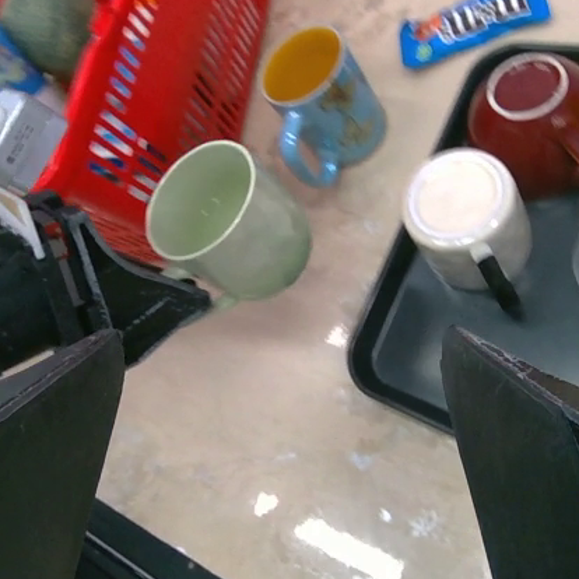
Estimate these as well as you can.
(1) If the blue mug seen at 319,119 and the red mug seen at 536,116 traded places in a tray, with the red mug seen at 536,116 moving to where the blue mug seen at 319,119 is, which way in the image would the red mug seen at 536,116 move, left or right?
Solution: left
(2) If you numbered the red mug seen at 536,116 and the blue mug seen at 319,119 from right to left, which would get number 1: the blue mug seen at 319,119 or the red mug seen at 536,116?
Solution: the red mug
